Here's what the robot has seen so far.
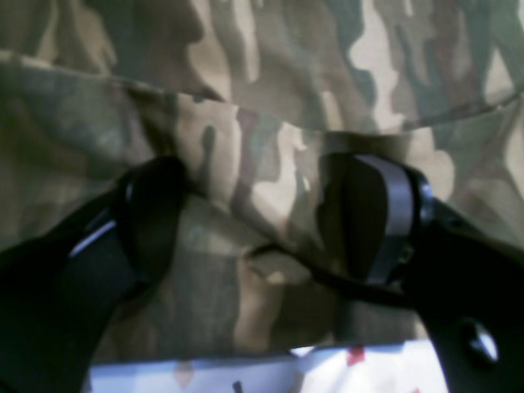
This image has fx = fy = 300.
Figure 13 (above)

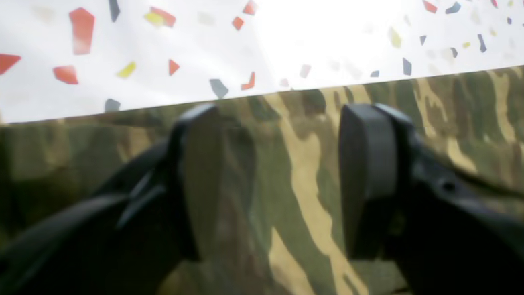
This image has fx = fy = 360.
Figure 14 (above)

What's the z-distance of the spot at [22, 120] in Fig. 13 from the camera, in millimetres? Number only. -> 102
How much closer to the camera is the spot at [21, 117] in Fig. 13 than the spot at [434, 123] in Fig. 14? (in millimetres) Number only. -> 106
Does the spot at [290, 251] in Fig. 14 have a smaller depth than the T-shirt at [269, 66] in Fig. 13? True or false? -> False
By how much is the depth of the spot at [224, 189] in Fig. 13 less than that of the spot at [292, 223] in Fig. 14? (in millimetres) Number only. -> 56
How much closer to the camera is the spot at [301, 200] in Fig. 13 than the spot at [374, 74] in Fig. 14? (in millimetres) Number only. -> 118
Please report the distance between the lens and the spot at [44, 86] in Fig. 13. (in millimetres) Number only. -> 101
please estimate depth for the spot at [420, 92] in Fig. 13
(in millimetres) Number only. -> 130
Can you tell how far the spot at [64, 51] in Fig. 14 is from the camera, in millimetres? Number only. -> 155
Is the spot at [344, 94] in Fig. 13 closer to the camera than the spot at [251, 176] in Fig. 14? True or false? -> True
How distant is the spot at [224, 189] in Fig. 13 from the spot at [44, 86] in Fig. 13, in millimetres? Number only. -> 69
